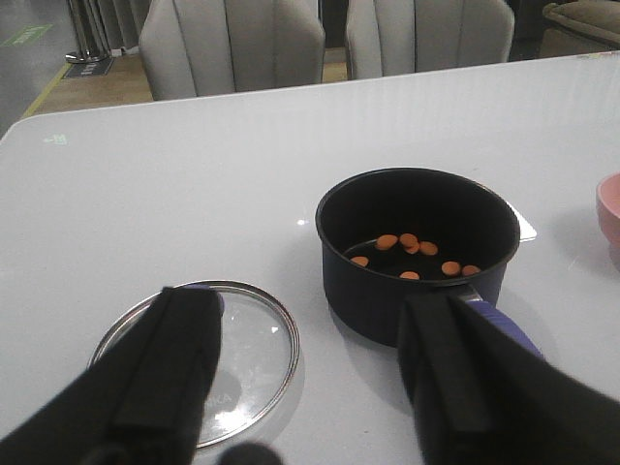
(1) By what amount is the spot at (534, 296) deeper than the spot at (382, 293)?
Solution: approx. 3.1 inches
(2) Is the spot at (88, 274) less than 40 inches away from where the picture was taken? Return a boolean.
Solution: true
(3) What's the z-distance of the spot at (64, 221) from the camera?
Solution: approx. 22.4 inches
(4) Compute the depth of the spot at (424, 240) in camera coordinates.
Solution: approx. 19.6 inches
